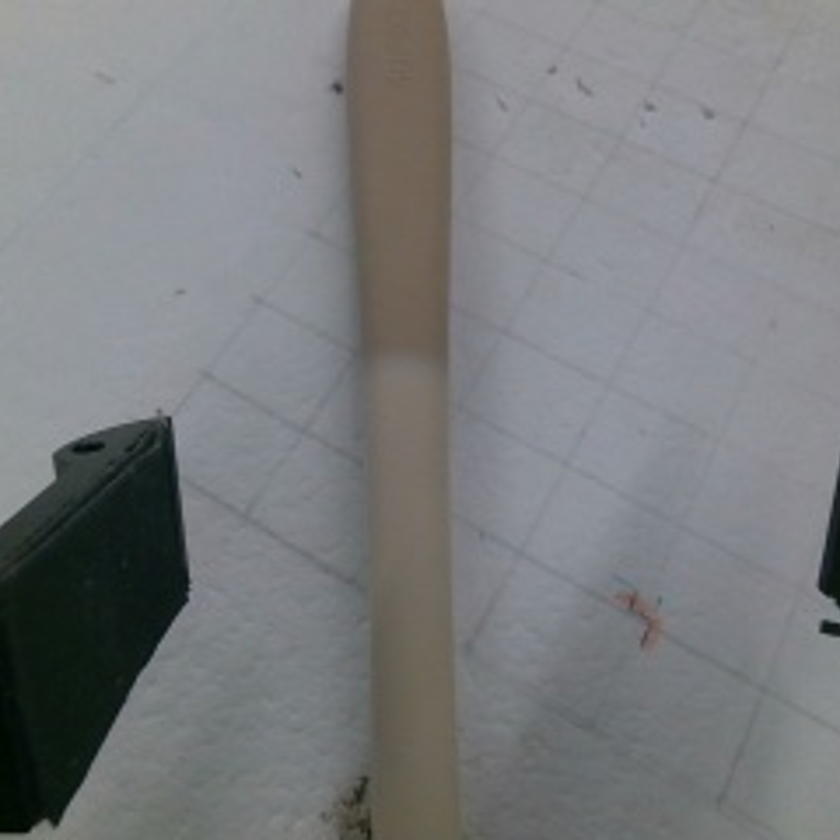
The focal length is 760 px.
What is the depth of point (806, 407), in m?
0.152
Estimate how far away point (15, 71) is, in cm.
18.5
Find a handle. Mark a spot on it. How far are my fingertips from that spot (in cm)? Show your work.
Where the fingertips would meet: at (492, 469), depth ~ 11.4 cm
Handle: at (407, 435), depth ~ 14.5 cm
Forward = object depth - fingertip depth = 14.5 - 11.4 = 3.1 cm
Right of the fingertips ~ -1.3 cm
Down from the fingertips ~ -0.4 cm
Distance = sqrt(forward**2 + right**2 + down**2) = sqrt(3.1**2 + (-1.3)**2 + (-0.4)**2) = 3.4 cm
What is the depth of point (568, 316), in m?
0.159
